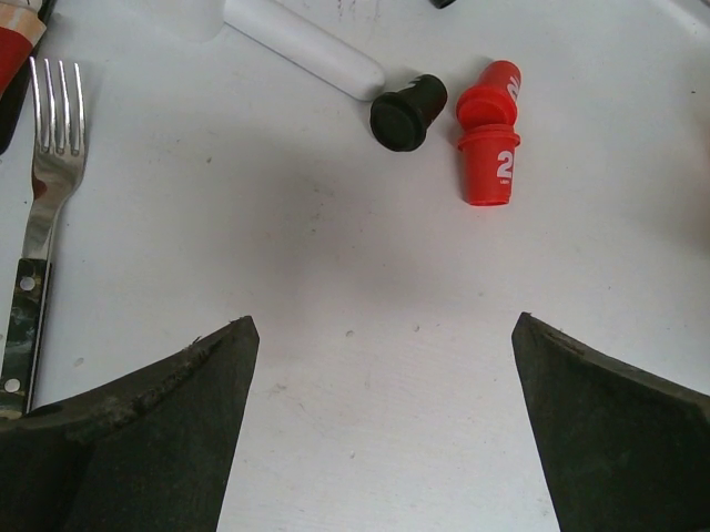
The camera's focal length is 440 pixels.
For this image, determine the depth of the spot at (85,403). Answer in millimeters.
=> 75
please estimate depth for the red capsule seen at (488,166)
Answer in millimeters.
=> 248
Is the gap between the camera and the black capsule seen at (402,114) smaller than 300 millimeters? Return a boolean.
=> true
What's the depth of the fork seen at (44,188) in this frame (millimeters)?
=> 218
